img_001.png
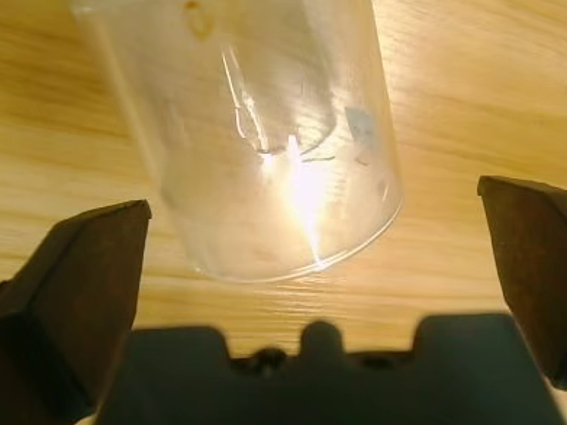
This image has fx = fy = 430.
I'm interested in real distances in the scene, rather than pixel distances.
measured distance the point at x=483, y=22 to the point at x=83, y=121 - 0.143 metres
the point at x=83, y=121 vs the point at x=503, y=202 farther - the point at x=83, y=121
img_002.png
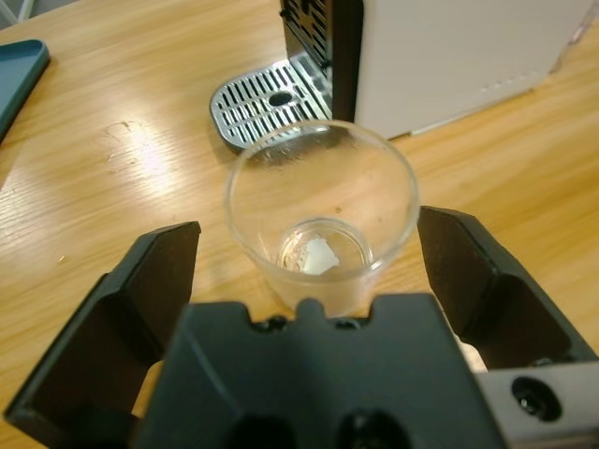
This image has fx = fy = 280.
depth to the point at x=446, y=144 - 0.214 metres
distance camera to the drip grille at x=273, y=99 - 0.212 metres
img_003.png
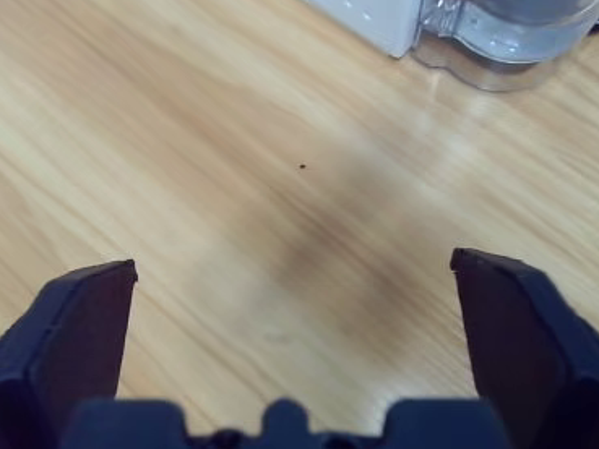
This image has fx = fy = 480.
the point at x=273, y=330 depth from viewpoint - 0.238 metres
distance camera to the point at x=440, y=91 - 0.264 metres
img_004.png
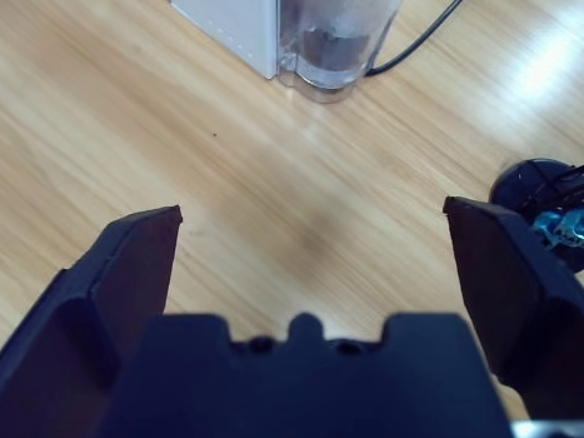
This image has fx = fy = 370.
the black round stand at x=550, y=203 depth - 0.309 metres
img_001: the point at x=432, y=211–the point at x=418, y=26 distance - 0.083 metres
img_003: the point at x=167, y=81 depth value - 0.283 metres
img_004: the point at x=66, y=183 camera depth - 0.325 metres
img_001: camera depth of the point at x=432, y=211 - 0.196 metres
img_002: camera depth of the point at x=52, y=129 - 0.251 metres
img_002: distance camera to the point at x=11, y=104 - 0.254 metres
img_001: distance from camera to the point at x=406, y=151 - 0.176 metres
